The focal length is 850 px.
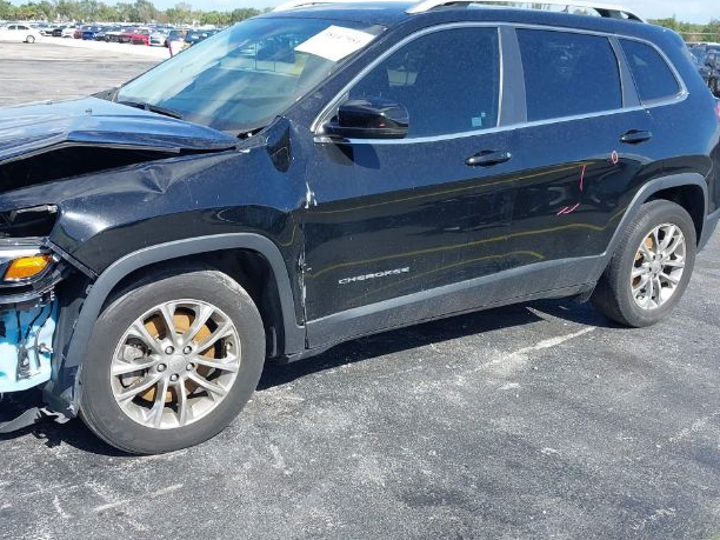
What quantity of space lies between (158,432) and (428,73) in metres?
2.15

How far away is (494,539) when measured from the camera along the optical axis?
3171 mm

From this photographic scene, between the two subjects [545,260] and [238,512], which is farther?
[545,260]

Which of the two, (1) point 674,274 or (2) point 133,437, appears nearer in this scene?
(2) point 133,437

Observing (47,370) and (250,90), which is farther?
(250,90)

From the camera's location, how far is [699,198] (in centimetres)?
556

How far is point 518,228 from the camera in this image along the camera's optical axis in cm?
455

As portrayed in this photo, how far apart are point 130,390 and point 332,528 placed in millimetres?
994

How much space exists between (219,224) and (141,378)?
2.35 ft

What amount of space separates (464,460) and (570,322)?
2161mm

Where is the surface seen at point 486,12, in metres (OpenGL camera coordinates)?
(0.65, 1.34, -4.48)

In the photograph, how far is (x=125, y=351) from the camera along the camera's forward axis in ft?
11.1

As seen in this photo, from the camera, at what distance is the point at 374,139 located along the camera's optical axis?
3935 millimetres

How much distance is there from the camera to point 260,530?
313 cm

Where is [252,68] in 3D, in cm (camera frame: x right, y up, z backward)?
(-55, 103, -434)

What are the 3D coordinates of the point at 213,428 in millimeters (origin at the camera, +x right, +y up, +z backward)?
(-646, -700, -3682)

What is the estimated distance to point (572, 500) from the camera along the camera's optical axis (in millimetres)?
3477

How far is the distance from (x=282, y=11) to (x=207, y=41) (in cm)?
50

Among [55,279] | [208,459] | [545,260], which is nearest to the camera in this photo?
[55,279]

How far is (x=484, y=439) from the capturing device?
12.9 feet

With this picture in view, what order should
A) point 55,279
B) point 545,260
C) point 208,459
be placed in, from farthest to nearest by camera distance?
point 545,260 → point 208,459 → point 55,279

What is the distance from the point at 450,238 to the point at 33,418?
7.00ft

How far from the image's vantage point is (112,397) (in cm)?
333
